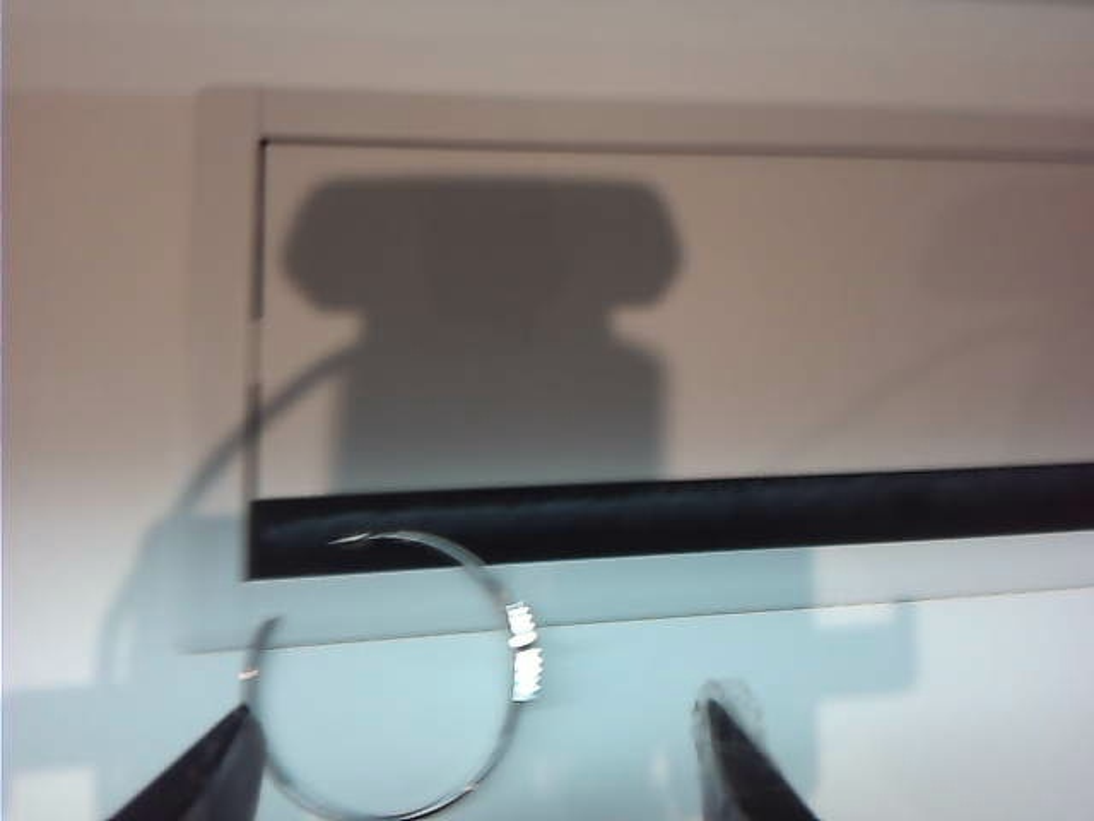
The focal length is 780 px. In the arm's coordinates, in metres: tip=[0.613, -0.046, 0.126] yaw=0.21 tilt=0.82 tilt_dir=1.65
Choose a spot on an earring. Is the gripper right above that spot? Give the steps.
Earring: at (397, 676)
Where the gripper would land: (470, 668)
Error right in the picture ~ -0.016 m
Error up in the picture ~ -0.002 m
Picture right, in the arm's axes = (cos(yaw), sin(yaw)) = (cos(0.21), sin(0.21)) = (0.978, 0.208)
Picture up, in the arm's axes = (-sin(yaw), cos(yaw)) = (-0.208, 0.978)
Move = error right * picture right + error up * picture up = -0.016 * (0.978, 0.208) + (-0.002) * (-0.208, 0.978) = (-0.015, -0.005) m
Goal = tip + move = (0.613, -0.046) + (-0.015, -0.005) = (0.598, -0.051) m
Distance to move = sqrt((-0.015)**2 + (-0.005)**2) = 0.016 m
Lined up (within 0.02 m)? 0.016 < 0.02, so yes
